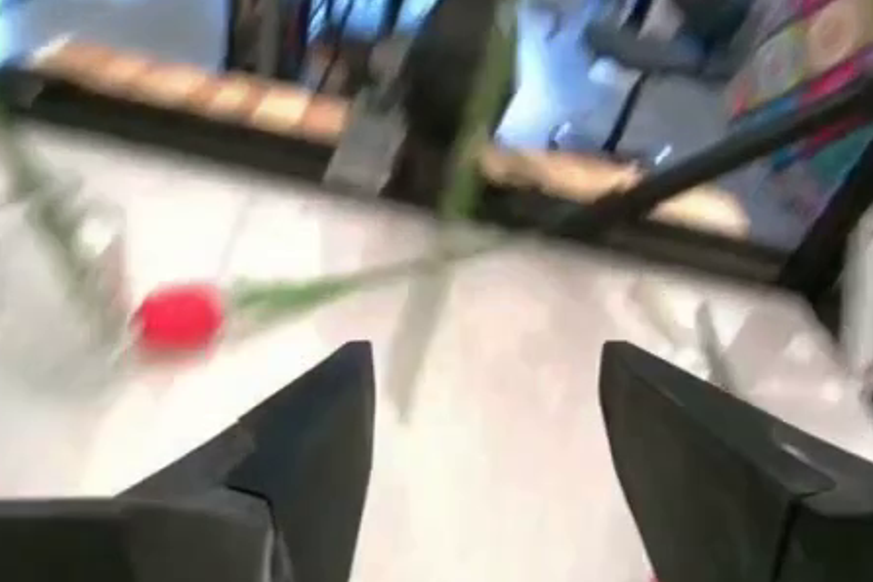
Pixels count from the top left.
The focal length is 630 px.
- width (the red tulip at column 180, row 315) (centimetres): 5
